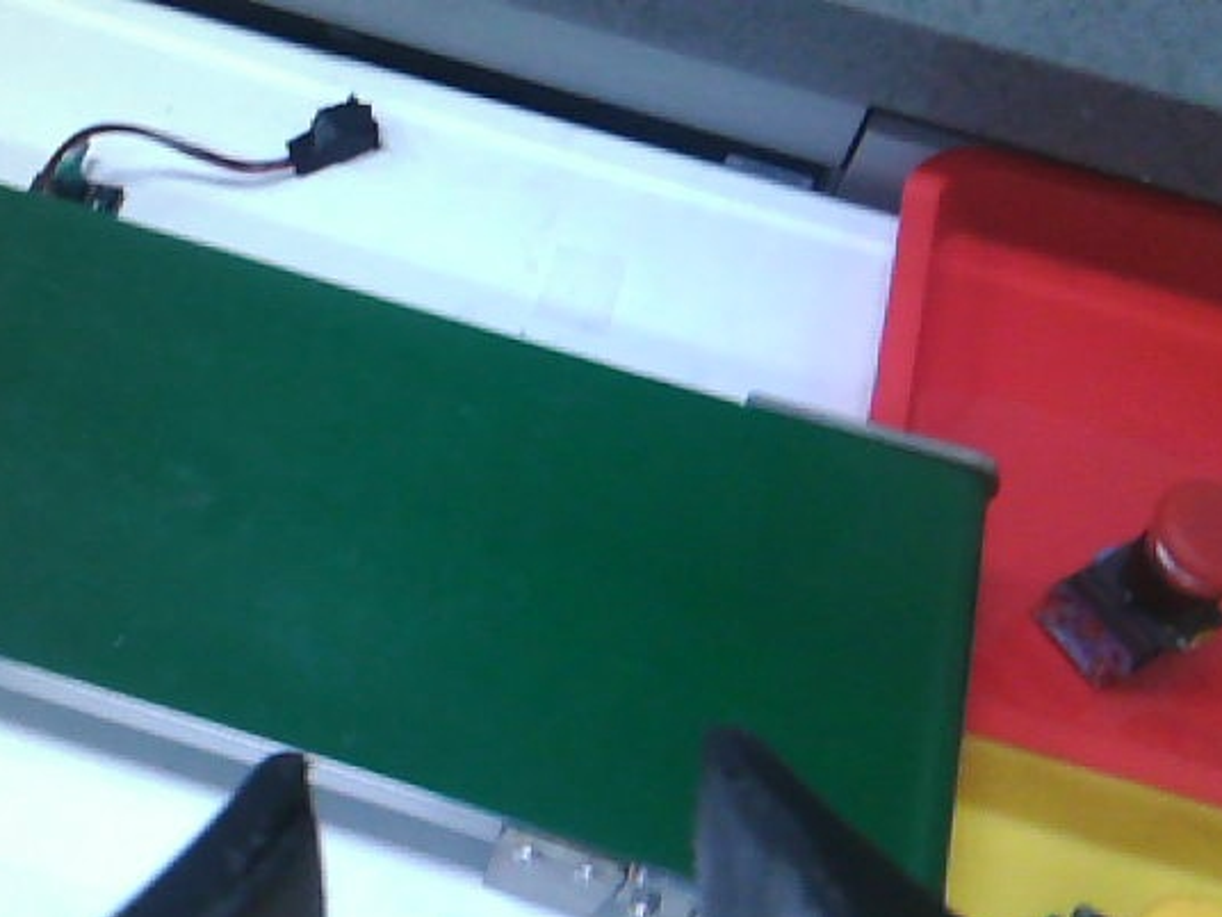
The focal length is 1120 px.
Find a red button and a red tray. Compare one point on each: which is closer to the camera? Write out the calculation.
Red button: at (1193, 514), depth ≈ 32.8 cm
Red tray: at (1056, 341), depth ≈ 45.3 cm
Comparison: 32.8 < 45.3
Closer to the camera: red button
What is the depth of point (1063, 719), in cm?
37.2
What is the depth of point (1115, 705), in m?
0.375
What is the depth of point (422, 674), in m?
0.297
